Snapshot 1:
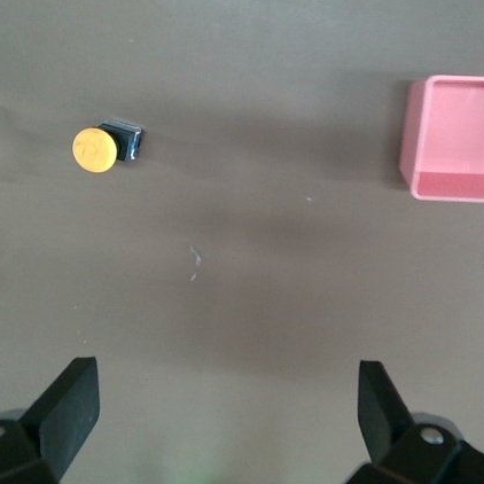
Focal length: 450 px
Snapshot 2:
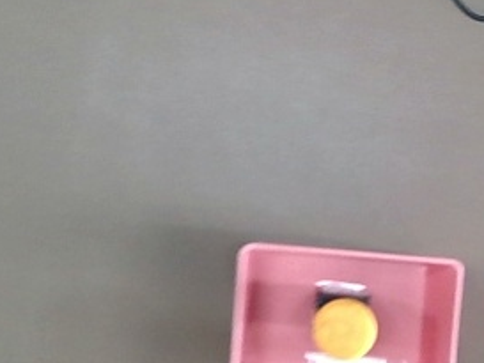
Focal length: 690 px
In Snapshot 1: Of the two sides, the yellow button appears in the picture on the left.
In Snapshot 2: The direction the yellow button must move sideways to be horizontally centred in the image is left.
